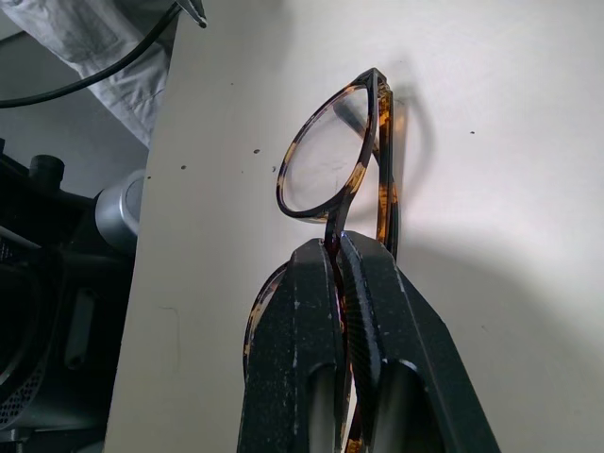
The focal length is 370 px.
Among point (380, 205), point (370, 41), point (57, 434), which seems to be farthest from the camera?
point (57, 434)

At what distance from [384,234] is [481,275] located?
31 millimetres

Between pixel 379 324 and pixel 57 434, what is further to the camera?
pixel 57 434

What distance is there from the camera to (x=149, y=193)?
192 millimetres

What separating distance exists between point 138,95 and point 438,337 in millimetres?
820

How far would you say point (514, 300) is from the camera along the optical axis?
10.5cm

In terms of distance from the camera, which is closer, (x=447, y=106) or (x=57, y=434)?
(x=447, y=106)

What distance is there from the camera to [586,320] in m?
0.097

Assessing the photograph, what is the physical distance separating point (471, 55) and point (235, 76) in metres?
0.115

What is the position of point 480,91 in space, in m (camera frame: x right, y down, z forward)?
(0.067, -0.048, 0.135)

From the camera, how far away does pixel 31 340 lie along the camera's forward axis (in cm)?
23.2

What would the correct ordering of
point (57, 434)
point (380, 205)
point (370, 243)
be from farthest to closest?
point (57, 434), point (380, 205), point (370, 243)

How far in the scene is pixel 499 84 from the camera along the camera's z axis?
13.3cm

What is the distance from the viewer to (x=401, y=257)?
122 millimetres

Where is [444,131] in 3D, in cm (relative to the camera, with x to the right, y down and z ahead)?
(5.3, -3.3, 13.4)

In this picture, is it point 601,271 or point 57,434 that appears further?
point 57,434

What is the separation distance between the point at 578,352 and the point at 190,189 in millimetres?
159

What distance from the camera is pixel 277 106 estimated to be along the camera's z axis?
0.177m

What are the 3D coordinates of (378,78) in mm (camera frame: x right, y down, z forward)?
(31, -55, 141)

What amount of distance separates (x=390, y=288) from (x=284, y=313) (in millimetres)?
20

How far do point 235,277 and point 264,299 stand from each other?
0.034 m

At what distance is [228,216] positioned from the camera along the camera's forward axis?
0.164 meters

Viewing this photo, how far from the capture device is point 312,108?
16.6 cm
